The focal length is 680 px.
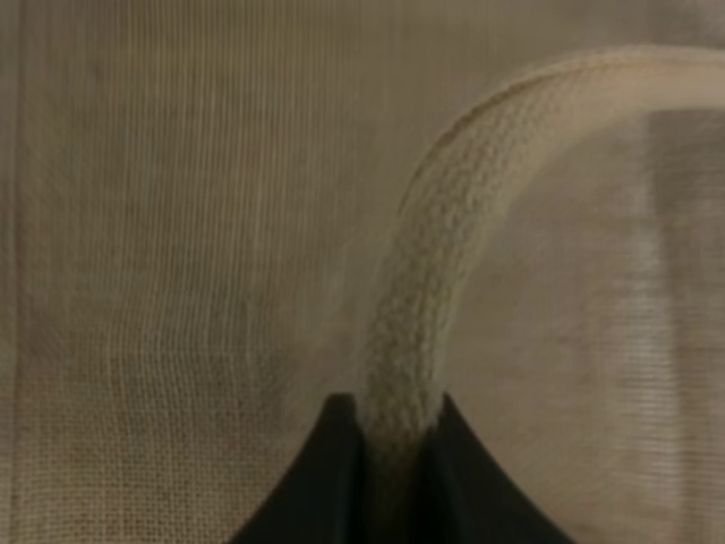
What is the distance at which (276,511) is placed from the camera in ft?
0.276

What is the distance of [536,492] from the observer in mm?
192

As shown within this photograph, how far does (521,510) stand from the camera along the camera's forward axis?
84mm

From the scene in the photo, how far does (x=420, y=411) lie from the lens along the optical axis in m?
0.104

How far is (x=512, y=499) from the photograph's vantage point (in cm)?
8.7

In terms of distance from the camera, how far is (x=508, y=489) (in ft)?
0.293

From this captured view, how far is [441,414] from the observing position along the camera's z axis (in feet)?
0.356

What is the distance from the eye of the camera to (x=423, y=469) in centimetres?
10.2

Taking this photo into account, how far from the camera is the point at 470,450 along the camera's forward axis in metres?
0.098
